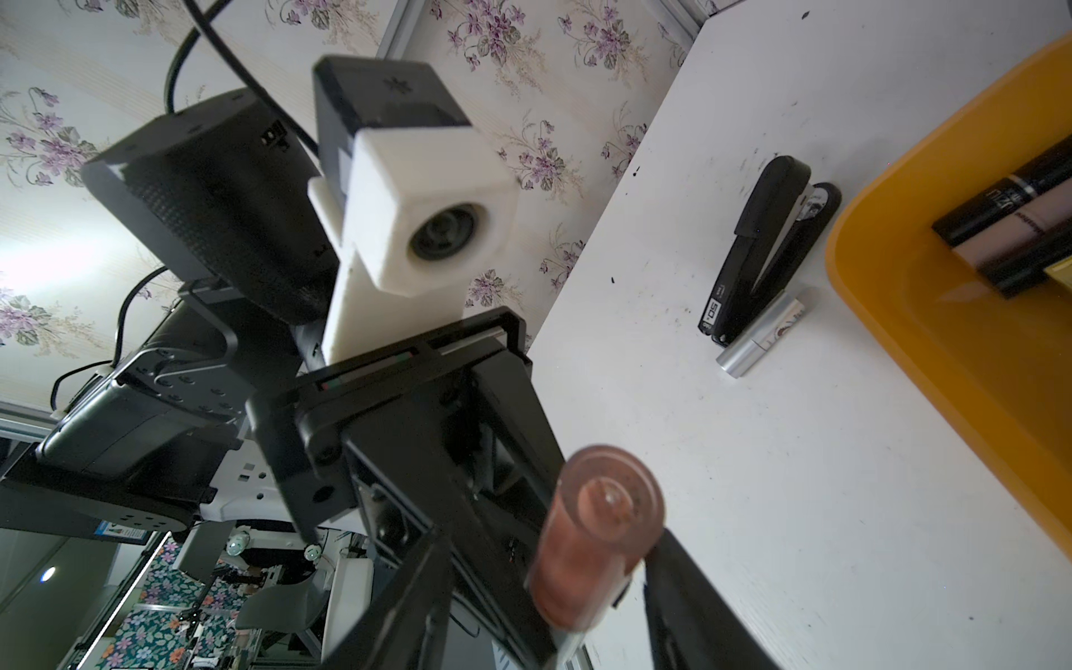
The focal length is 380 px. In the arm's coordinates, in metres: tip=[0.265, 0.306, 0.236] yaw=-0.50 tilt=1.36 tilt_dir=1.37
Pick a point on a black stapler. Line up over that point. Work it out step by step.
Black stapler: pixel (790, 207)
Going straight down, the gripper lands at: (542, 547)
Error right in the picture ≈ 0.072 m
Error up in the picture ≈ 0.249 m
Picture right, in the arm's axes = (cos(yaw), sin(yaw)) = (cos(-0.50), sin(-0.50)) = (0.878, -0.479)
Picture up, in the arm's axes = (-sin(yaw), cos(yaw)) = (0.479, 0.878)
Move = error right × picture right + error up × picture up = 0.072 × (0.878, -0.479) + 0.249 × (0.479, 0.878) = (0.182, 0.184) m
Goal = tip + move = (0.265, 0.306) + (0.182, 0.184) = (0.447, 0.490) m
Length of the move = √(0.182² + 0.184²) = 0.259 m
Lined up before moving (within 0.02 m)? 0.259 ≥ 0.02, so no
